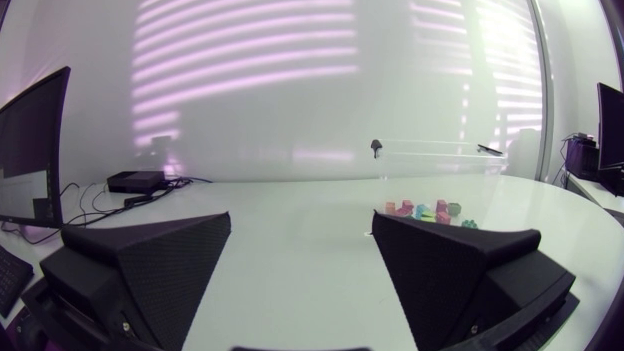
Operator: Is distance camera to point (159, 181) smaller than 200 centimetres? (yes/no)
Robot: Yes.
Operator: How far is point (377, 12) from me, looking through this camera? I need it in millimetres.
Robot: Approx. 661 millimetres.
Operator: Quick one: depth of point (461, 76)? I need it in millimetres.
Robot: Approx. 740 millimetres.
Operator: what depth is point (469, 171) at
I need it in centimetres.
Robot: Approx. 34.6 centimetres.
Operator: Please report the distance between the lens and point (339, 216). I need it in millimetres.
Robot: Approx. 538 millimetres.
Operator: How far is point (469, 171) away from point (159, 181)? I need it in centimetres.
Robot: Approx. 92.4 centimetres.
